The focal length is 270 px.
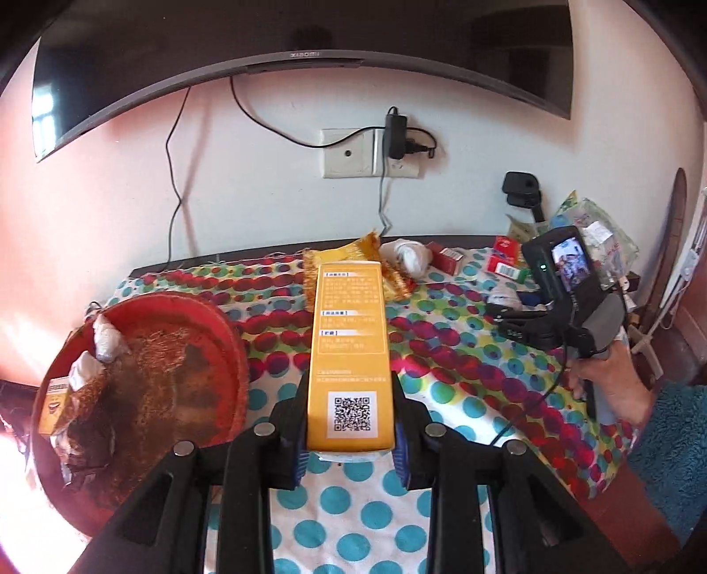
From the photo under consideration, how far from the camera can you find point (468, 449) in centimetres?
6.4

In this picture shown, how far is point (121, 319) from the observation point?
0.959ft

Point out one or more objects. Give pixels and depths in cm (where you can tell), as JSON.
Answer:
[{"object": "red round basket", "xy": [221, 318], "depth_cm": 27.6}, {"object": "dotted cloth", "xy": [442, 353], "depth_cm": 29.2}, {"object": "small yellow box", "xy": [53, 406]}, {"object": "long yellow box", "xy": [349, 326], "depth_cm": 11.1}]

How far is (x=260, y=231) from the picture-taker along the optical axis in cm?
46.4

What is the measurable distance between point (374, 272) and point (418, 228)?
1.409 ft

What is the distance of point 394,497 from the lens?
17.5cm

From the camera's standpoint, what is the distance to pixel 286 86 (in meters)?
0.31

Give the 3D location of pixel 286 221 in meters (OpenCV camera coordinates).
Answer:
(-0.112, -0.149, 0.462)

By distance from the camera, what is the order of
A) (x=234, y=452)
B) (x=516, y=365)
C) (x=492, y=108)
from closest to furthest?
1. (x=234, y=452)
2. (x=516, y=365)
3. (x=492, y=108)

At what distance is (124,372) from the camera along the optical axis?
0.815ft

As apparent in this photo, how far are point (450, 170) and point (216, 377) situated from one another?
50.4 centimetres

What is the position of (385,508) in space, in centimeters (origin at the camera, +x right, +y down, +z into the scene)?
(2.8, 16.1, 16.8)

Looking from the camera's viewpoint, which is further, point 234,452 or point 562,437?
point 562,437

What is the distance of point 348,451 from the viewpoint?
0.267ft

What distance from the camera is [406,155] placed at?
0.41 m

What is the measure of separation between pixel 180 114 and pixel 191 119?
2.5cm

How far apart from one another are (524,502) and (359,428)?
0.195 ft

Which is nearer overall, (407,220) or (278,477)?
(278,477)
